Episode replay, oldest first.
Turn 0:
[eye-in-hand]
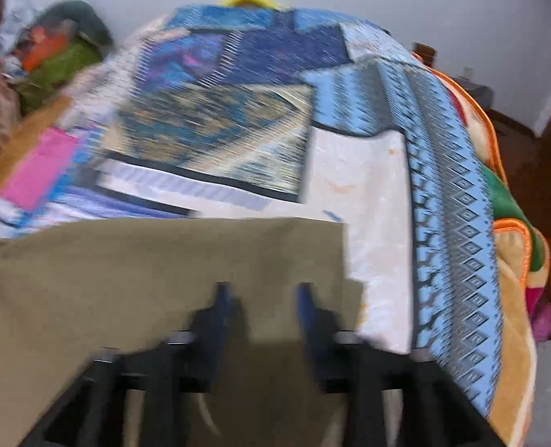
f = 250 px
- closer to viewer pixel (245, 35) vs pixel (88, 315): pixel (88, 315)
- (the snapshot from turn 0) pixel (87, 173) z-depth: 18 centimetres
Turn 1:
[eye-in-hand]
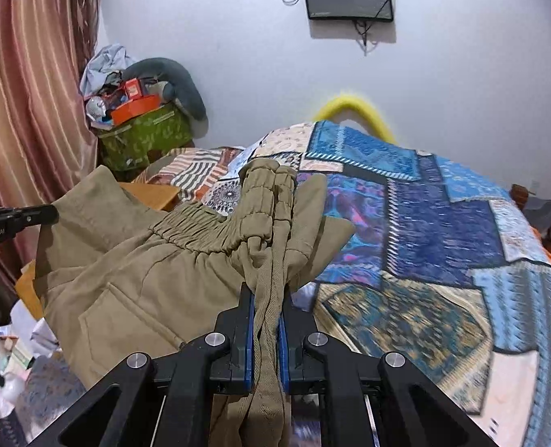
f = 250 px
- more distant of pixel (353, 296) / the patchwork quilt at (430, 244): the patchwork quilt at (430, 244)
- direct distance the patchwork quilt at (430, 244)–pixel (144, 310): 38 centimetres
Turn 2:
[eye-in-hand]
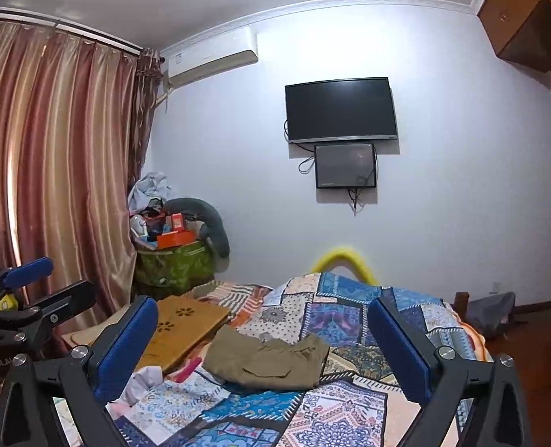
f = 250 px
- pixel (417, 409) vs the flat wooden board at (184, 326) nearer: pixel (417, 409)
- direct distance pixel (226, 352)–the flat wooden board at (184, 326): 30 centimetres
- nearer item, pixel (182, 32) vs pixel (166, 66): pixel (182, 32)
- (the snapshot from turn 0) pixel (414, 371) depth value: 6 centimetres
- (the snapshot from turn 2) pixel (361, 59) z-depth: 142 centimetres
